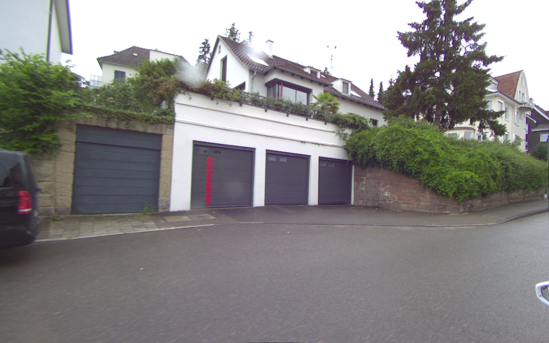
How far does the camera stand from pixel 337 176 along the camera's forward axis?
15.2m

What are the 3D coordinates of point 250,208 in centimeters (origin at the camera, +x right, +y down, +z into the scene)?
(-97, 129, 1065)

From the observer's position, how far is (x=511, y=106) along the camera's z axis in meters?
35.7

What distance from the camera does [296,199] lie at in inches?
537

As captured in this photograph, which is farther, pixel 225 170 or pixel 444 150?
pixel 444 150

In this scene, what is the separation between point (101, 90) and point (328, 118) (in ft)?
33.5

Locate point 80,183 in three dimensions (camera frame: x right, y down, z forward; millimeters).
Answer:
(-6137, 284, 8810)

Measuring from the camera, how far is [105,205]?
9.19 meters

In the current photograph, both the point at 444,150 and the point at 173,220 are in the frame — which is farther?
the point at 444,150

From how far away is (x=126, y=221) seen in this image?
7782 mm

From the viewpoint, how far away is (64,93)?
7602 mm

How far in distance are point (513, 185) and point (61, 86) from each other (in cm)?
1982

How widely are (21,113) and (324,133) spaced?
1177 cm

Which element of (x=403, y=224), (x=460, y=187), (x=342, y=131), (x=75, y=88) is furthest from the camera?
(x=342, y=131)

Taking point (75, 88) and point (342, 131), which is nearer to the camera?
point (75, 88)

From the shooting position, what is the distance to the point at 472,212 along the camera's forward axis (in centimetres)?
1063

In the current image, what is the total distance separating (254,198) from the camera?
39.3 ft

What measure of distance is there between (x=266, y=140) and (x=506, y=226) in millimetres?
8761

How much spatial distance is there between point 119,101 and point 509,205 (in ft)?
52.0

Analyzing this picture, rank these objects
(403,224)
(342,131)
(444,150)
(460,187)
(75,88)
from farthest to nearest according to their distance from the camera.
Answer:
(342,131) → (444,150) → (460,187) → (75,88) → (403,224)

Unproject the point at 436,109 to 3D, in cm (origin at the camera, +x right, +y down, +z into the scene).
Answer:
(1084, -417, 1907)

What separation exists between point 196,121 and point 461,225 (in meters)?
9.31

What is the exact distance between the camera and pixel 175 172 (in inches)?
400
